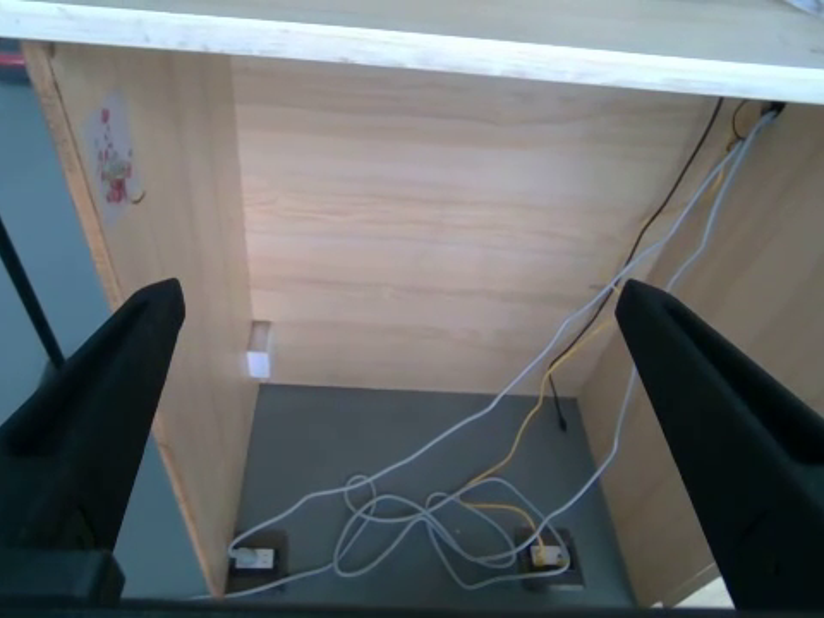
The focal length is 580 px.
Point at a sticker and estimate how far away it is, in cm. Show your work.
Position in the image: (107, 134)
Edges: (100, 106), (122, 214)
Size in the image = √((122 - 100)² + (214 - 106)²) = 110 px
Actual size ≈ 7.9 cm
Depth = focal length · actual size / size in the image = 580 · 7.9 / 110 = 41.7 cm
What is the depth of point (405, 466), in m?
1.251
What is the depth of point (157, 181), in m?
0.513
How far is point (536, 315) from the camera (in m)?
1.197
